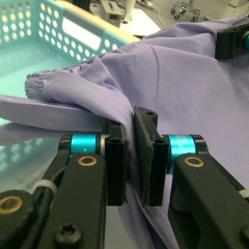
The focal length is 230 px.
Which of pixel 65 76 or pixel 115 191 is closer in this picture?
pixel 115 191

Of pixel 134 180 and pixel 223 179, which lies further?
pixel 134 180

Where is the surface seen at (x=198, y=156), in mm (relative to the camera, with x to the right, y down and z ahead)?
(25, 11, 77)

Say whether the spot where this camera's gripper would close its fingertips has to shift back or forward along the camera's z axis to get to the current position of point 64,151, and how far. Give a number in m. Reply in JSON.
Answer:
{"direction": "back", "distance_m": 0.025}

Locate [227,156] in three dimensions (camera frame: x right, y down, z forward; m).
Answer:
(0.073, 0.023, 0.166)

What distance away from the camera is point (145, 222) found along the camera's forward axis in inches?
3.88

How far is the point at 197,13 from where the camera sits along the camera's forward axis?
2880mm

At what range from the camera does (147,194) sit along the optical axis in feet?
0.290

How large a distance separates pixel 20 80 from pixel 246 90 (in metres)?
0.294

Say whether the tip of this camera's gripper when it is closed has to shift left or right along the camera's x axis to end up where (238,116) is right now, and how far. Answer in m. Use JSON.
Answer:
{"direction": "right", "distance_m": 0.087}

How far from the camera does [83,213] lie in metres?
0.052

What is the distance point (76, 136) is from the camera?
3.60 inches

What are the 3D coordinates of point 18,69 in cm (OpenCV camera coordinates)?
(-16.8, -8.6, 34.4)

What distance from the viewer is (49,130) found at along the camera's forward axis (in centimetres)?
13.1

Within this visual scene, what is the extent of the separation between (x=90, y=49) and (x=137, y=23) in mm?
2068

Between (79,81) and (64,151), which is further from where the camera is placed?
(79,81)

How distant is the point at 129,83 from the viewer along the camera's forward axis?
16.0 cm

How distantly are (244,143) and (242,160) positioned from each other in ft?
0.045

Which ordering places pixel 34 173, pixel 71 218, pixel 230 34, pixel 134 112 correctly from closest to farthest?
pixel 71 218
pixel 134 112
pixel 230 34
pixel 34 173

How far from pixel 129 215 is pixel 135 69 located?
0.100m

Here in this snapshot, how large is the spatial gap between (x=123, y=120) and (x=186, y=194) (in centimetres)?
4.5

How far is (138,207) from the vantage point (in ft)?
0.322

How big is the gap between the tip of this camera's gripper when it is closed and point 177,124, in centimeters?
6.4

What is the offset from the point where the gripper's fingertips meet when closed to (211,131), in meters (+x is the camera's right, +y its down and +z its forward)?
(0.062, 0.003, 0.059)

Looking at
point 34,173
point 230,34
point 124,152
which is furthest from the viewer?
point 34,173

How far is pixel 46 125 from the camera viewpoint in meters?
0.122

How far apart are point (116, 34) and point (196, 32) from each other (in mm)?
157
